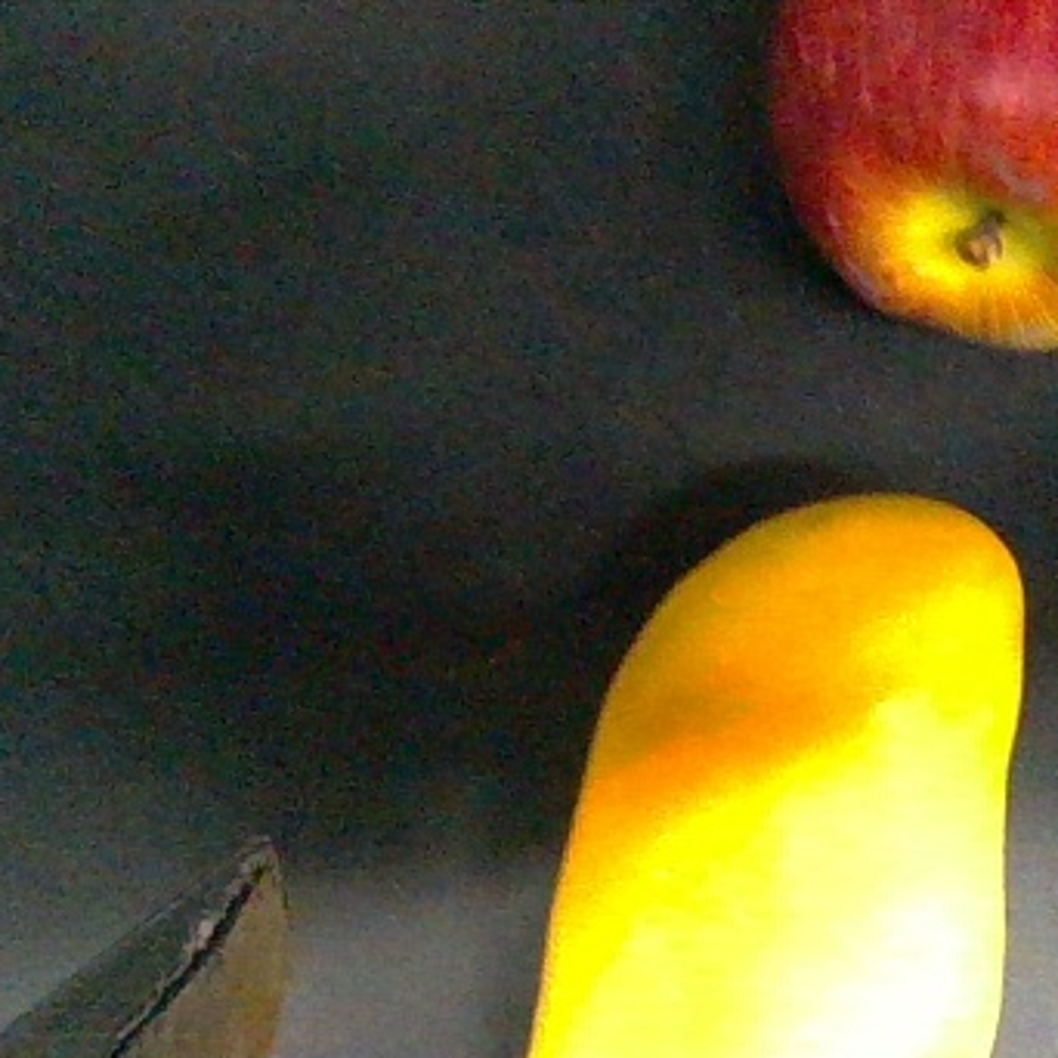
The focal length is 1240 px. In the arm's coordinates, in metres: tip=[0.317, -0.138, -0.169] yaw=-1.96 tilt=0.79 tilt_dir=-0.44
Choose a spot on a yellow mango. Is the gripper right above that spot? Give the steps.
Yellow mango: at (781, 907)
Going straight down, the gripper lands at: (720, 888)
Offset right in the image ≈ 0.006 m
Offset up in the image ≈ -0.002 m
Image right, in the arm's axes = (cos(yaw), sin(yaw)) = (cos(-1.96), sin(-1.96)) = (-0.379, -0.925)
Image up, in the arm's axes = (-sin(yaw), cos(yaw)) = (0.925, -0.379)
Move = offset right × image right + offset up × image up = 0.006 × (-0.379, -0.925) + (-0.002) × (0.925, -0.379) = (-0.004, -0.005) m
New position = tip + move = (0.317, -0.138) + (-0.004, -0.005) = (0.313, -0.143) m
Length of the move = √((-0.004)² + (-0.005)²) = 0.006 m
Lined up (within 0.02 m)? 0.006 < 0.02, so yes
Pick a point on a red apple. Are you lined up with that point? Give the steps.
Red apple: at (1044, 72)
Going straight down, the gripper lands at: (720, 888)
Offset right in the image ≈ 0.035 m
Offset up in the image ≈ 0.093 m
Image right, in the arm's axes = (cos(yaw), sin(yaw)) = (cos(-1.96), sin(-1.96)) = (-0.379, -0.925)
Image up, in the arm's axes = (-sin(yaw), cos(yaw)) = (0.925, -0.379)
Move = offset right × image right + offset up × image up = 0.035 × (-0.379, -0.925) + 0.093 × (0.925, -0.379) = (0.073, -0.068) m
New position = tip + move = (0.317, -0.138) + (0.073, -0.068) = (0.390, -0.206) m
Length of the move = √(0.073² + (-0.068)²) = 0.100 m
Lined up (within 0.02 m)? 0.100 ≥ 0.02, so no
